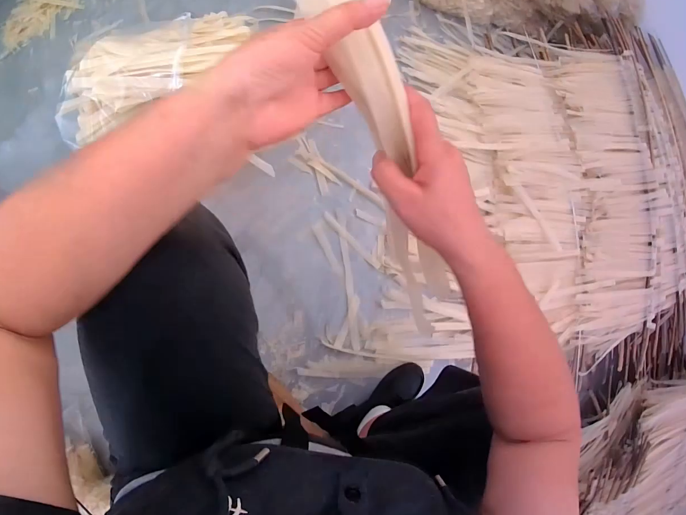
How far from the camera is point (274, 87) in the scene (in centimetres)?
17.8

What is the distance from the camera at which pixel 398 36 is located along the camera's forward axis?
2.911ft

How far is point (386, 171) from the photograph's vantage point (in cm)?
27.1

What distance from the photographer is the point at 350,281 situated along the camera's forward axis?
0.77 meters

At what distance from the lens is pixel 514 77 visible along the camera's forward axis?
2.966 feet

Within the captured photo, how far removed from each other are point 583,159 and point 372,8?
3.377ft

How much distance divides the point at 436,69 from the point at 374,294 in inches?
27.02

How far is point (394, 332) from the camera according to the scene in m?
0.78

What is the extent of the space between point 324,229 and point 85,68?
580mm

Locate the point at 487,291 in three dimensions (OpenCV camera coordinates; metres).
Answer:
(0.114, 0.028, 0.256)

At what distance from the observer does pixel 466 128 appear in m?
0.88

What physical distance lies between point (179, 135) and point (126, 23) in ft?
2.87

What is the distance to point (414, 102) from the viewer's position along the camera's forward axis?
24.9 centimetres

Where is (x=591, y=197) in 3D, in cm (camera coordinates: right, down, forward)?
(79.2, -15.2, 86.8)

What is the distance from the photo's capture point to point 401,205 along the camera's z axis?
0.26m

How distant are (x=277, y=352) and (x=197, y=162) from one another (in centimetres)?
59.2

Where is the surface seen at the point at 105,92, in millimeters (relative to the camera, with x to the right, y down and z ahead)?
(-365, -257, 401)
